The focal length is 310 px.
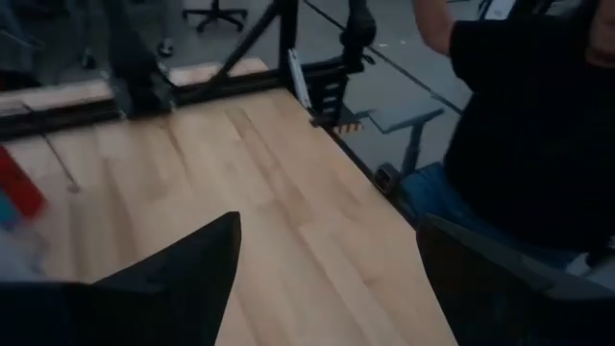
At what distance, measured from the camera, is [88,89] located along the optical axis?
800 millimetres

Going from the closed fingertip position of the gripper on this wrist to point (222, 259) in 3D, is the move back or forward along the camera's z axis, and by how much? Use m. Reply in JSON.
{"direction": "back", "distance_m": 0.027}

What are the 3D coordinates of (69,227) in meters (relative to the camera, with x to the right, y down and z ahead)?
(-0.364, 0.078, 0.467)

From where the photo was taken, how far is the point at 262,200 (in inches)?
23.62

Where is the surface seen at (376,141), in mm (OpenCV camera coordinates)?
(445, -230, 2081)

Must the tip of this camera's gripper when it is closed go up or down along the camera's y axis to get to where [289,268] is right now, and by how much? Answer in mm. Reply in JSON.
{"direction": "down", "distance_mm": 131}

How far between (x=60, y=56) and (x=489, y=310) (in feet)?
10.93

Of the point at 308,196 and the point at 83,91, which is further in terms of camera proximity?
the point at 83,91

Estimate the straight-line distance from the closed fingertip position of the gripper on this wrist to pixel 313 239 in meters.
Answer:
0.45

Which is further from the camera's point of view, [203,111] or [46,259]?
[203,111]

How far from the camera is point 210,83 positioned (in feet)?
2.54

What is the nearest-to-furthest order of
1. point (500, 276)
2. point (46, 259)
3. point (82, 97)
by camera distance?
point (500, 276) < point (46, 259) < point (82, 97)

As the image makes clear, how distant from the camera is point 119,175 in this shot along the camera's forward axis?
60.6 centimetres

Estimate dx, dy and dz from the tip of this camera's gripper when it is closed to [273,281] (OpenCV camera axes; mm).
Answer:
(-67, 145, 378)

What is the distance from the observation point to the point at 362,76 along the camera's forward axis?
2.73 metres

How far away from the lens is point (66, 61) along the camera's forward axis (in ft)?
8.06

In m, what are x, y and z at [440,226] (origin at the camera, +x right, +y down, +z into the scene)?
(0.041, 0.016, 0.096)

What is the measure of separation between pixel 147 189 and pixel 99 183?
0.09 meters

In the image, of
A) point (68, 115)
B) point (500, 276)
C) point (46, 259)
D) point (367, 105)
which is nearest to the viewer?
point (500, 276)

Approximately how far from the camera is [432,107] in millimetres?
1006

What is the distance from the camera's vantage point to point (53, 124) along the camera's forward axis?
0.67 m

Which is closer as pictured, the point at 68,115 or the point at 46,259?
the point at 46,259

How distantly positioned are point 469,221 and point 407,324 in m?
0.44

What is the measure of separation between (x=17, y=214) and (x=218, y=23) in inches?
139.43

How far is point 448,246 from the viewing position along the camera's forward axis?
0.09 m

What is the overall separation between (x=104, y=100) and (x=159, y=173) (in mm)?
294

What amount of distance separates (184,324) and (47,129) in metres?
0.82
